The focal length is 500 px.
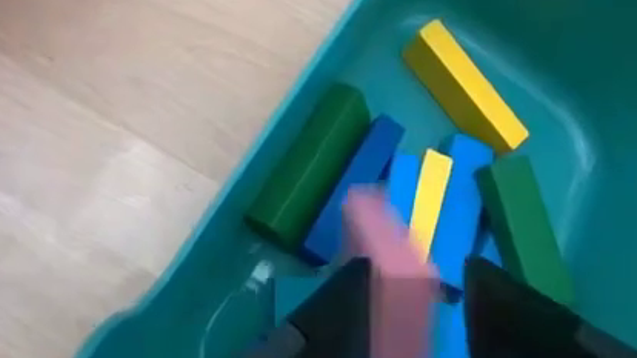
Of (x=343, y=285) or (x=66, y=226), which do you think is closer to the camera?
(x=343, y=285)

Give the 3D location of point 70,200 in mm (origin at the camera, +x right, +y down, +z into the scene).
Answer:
(-100, 9, 214)

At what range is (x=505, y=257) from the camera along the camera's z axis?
0.231 meters

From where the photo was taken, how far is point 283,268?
0.225 m

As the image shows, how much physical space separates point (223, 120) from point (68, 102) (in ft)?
0.210

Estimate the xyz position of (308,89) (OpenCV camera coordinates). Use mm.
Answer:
(-3, -32, 182)

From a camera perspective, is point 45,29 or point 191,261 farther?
point 45,29

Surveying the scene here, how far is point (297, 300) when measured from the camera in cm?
21.1

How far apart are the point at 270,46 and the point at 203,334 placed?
138mm

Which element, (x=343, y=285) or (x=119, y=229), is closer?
(x=343, y=285)

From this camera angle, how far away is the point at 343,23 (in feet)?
0.565

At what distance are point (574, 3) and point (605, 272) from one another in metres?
0.135

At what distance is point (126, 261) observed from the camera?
21.3cm

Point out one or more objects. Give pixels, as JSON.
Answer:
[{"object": "blurred pink block", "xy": [394, 275]}]

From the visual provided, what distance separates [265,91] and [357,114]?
0.158 feet

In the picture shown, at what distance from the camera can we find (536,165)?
270 millimetres

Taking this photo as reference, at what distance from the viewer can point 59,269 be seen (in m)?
0.207

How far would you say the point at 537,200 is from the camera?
0.236 metres
